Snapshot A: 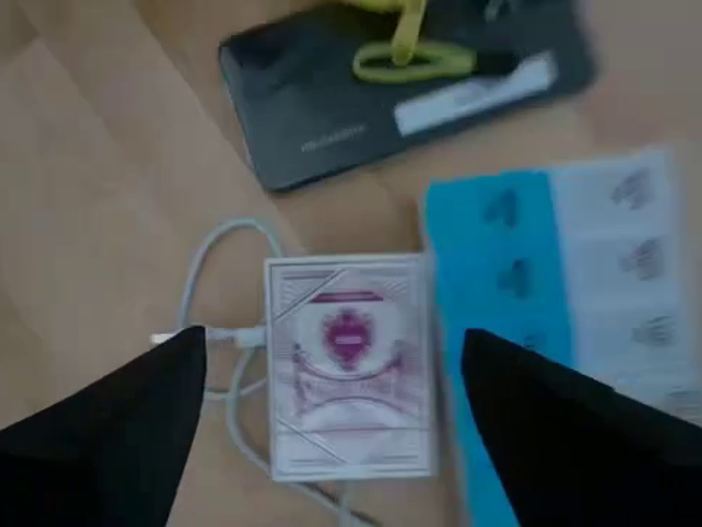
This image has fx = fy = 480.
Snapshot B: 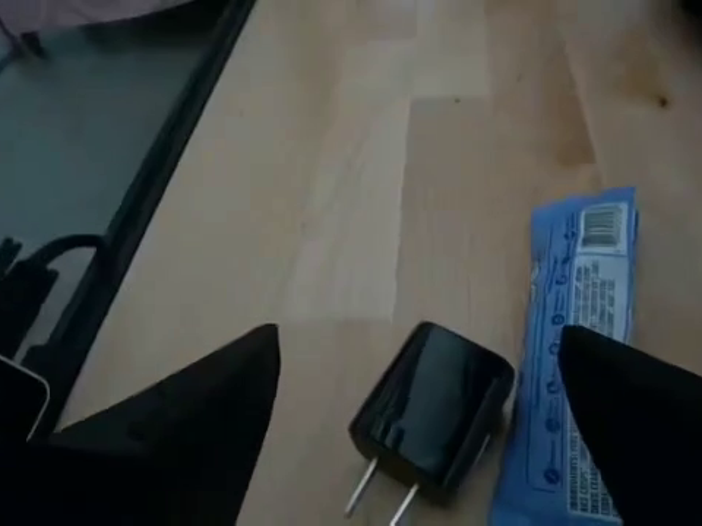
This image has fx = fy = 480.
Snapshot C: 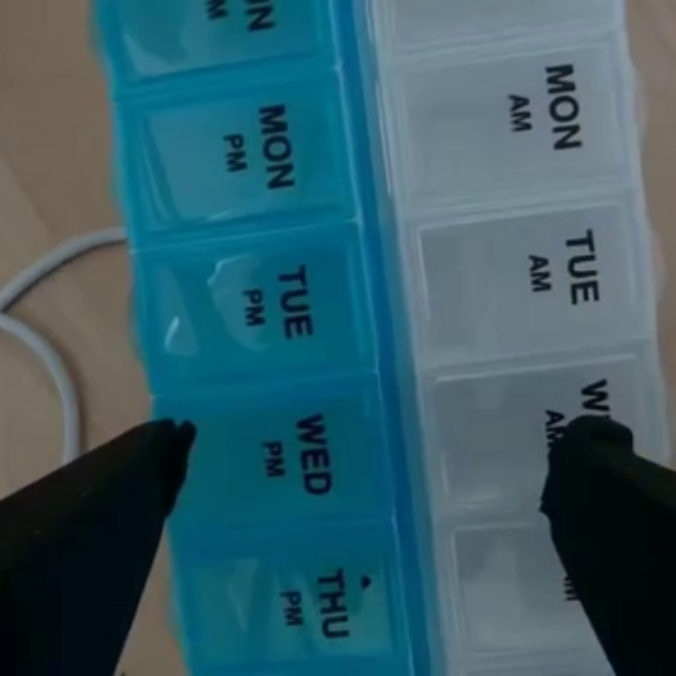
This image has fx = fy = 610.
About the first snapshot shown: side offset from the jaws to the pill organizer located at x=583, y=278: 114 millimetres to the right
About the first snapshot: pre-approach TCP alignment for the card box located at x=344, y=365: 10 millimetres to the right, 49 millimetres down
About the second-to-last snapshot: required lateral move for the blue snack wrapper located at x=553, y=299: Right
